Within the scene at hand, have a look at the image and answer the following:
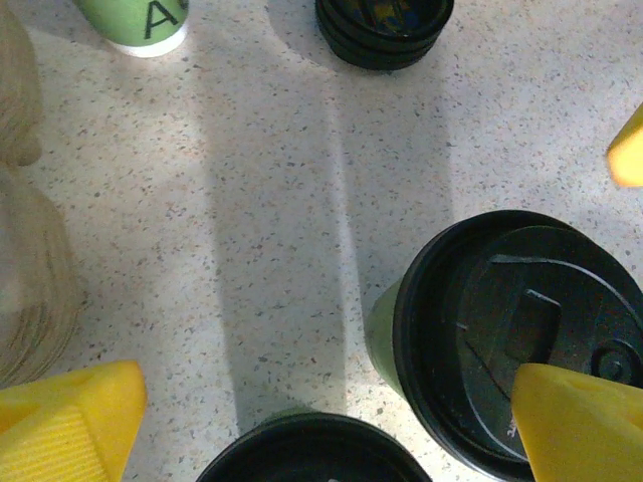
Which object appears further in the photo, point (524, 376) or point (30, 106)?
point (30, 106)

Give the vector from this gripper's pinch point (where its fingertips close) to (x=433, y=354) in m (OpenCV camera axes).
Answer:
(0.034, 0.002, 0.030)

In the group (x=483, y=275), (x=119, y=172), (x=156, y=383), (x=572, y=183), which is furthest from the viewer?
(x=572, y=183)

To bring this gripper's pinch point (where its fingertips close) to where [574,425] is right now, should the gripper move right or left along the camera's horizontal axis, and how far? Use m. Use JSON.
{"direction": "right", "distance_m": 0.045}

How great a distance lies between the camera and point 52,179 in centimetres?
23.9

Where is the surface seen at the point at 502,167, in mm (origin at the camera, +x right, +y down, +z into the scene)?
(127, -52, 274)

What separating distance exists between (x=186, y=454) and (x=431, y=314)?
16.7 cm

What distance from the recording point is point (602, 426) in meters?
0.064

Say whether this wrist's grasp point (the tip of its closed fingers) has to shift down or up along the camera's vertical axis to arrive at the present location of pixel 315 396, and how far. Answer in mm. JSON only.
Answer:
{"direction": "down", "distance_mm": 56}

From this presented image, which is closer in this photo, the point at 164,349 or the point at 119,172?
the point at 164,349

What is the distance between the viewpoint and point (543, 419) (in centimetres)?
8.1

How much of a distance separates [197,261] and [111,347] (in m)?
0.068

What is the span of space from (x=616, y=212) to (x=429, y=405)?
0.241m

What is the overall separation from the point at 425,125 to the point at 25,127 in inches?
9.36

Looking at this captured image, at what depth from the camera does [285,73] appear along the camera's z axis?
0.898 ft

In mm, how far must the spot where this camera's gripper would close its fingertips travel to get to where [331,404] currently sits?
145

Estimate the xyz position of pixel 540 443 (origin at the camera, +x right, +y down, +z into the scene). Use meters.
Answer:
(0.046, 0.043, 0.082)

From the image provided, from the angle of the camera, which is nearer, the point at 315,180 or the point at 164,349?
the point at 164,349

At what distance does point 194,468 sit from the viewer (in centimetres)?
21.0

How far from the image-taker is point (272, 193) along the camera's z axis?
0.827 feet

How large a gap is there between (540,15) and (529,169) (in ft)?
0.451

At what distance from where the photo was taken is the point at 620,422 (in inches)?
2.51

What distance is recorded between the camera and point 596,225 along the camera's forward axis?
0.884ft

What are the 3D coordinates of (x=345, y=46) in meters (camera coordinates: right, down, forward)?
(0.016, -0.127, 0.255)

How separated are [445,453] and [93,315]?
218mm

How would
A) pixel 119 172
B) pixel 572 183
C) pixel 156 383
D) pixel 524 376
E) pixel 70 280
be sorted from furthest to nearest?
pixel 572 183 > pixel 119 172 > pixel 156 383 > pixel 70 280 > pixel 524 376

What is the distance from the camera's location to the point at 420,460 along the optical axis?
221 mm
